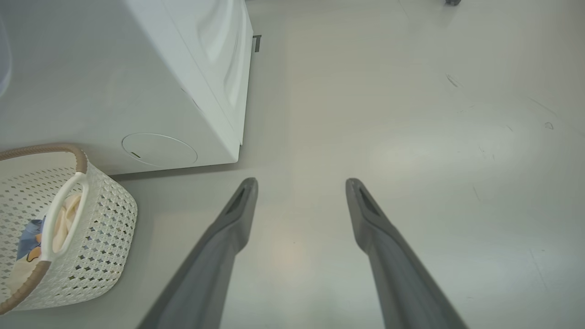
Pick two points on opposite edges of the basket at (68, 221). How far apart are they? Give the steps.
Physical span: about 22.5 cm
Endpoints: (68, 144), (68, 304)
Apparent span = 304 - 144 = 160 px
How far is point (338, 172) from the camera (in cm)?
41.4
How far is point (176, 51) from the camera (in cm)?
24.4
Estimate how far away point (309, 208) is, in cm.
38.9
